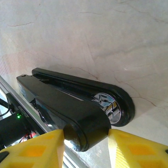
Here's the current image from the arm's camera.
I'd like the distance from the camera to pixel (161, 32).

Maybe 3.0 in.

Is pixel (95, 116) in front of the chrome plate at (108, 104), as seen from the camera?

yes

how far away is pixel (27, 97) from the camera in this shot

6.1 in from the camera.

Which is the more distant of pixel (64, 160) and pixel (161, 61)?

The more distant is pixel (64, 160).

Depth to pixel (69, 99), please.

It's roughly 4.3 in from the lens.

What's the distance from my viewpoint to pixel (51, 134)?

Close to 3.2 in.

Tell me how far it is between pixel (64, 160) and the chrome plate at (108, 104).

They're about 8.3 in apart.

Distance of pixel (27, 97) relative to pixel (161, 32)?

Roughly 5.6 in.

